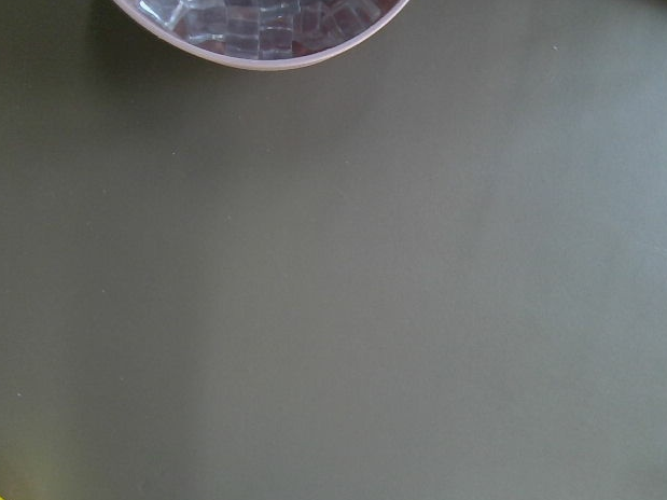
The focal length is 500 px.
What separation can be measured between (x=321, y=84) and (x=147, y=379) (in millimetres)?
244

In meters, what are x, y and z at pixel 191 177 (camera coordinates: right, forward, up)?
(-0.099, 0.347, 0.051)

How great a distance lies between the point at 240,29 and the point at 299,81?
0.066 m

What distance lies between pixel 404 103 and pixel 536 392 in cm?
24.4

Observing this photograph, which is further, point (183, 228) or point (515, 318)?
point (515, 318)

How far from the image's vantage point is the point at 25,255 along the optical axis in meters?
0.341

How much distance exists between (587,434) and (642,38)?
0.309 metres

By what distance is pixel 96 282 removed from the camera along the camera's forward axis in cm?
34.8

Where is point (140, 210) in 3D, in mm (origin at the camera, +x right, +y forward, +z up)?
(-133, 346, 27)

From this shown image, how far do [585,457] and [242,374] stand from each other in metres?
0.281

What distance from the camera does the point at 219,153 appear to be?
34.7 centimetres

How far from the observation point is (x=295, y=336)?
14.39 inches

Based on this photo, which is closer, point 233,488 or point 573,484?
point 233,488

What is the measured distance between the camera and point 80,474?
36.0 centimetres

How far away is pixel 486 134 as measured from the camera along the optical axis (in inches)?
14.33

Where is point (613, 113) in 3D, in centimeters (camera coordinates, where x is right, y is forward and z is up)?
(21.1, 37.2, 10.3)

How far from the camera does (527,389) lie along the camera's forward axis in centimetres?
38.8

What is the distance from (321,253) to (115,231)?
144 mm

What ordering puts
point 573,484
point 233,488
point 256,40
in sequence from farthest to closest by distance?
point 573,484 > point 233,488 > point 256,40

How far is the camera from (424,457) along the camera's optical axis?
0.385m

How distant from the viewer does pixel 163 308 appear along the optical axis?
13.94 inches

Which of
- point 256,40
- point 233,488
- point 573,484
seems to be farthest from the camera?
point 573,484
